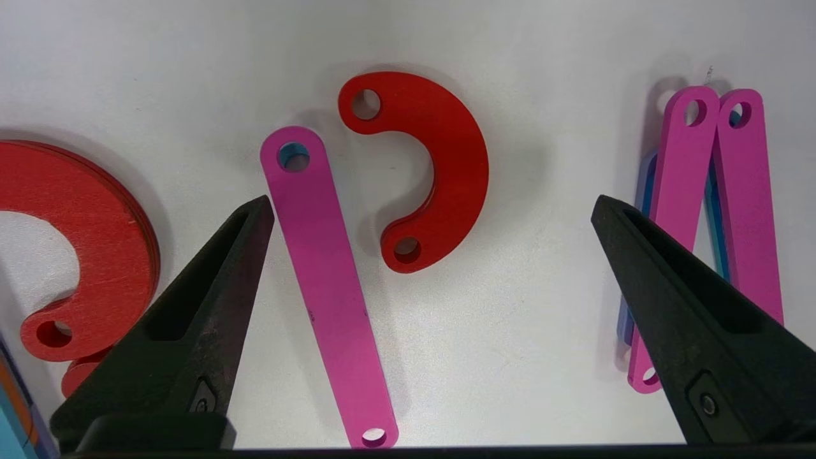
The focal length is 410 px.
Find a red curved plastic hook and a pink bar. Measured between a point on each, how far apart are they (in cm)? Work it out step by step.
Red curved plastic hook: pixel (423, 112), depth ≈ 13.3 cm
Pink bar: pixel (301, 190), depth ≈ 12.9 cm
Difference across the image ≈ 4.6 cm
Depth difference = 13.3 - 12.9 = 0.4 cm
Total distance = √(difference across the image² + depth difference²) = √(4.6² + 0.4²) = 4.6 cm
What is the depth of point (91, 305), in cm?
13.0
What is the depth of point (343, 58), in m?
0.130
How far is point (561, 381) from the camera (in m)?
0.187
